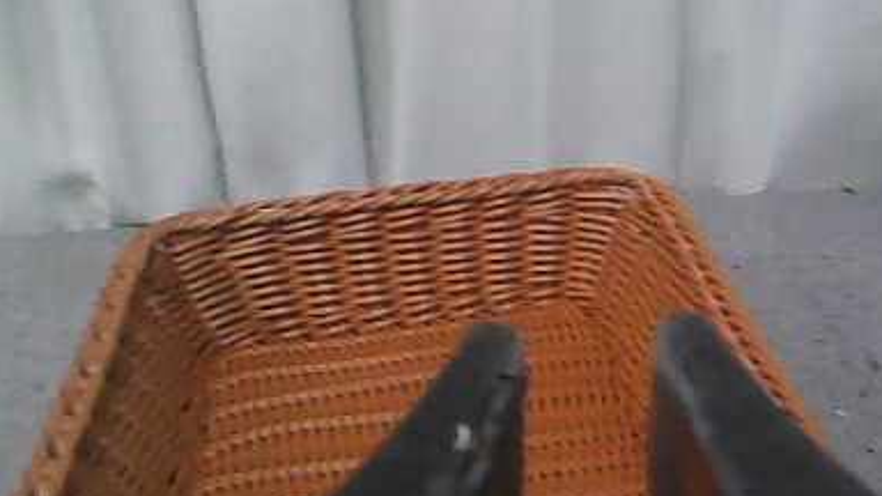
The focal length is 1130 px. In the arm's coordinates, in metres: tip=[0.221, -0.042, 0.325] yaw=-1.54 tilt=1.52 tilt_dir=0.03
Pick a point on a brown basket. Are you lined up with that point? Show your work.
Brown basket: pixel (288, 318)
Where the gripper would land if lowered straight down: below the picture
Gap right in the picture ≈ -0.121 m
Gap up in the picture ≈ 0.347 m
Picture right, in the arm's axes = (cos(yaw), sin(yaw)) = (cos(-1.54), sin(-1.54)) = (0.031, -1.000)
Picture up, in the arm's axes = (-sin(yaw), cos(yaw)) = (1.000, 0.031)
Move = gap right × picture right + gap up × picture up = -0.121 × (0.031, -1.000) + 0.347 × (1.000, 0.031) = (0.343, 0.132) m
Target = tip + move = (0.221, -0.042) + (0.343, 0.132) = (0.564, 0.090) m
Distance to move = √(0.343² + 0.132²) = 0.368 m
Lined up (within 0.02 m)? 0.368 ≥ 0.02, so no
